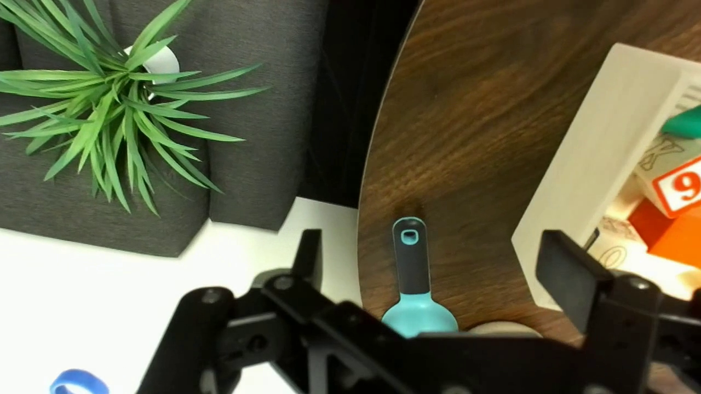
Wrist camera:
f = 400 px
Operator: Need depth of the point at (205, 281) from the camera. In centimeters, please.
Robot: 100.2 centimeters
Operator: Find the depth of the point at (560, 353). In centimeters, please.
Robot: 9.0 centimeters
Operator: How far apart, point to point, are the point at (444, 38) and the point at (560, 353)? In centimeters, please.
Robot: 17.3 centimeters
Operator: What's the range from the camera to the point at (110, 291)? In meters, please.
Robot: 0.943 meters
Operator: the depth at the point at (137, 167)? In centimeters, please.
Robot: 79.8 centimeters
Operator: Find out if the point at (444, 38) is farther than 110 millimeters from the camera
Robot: yes
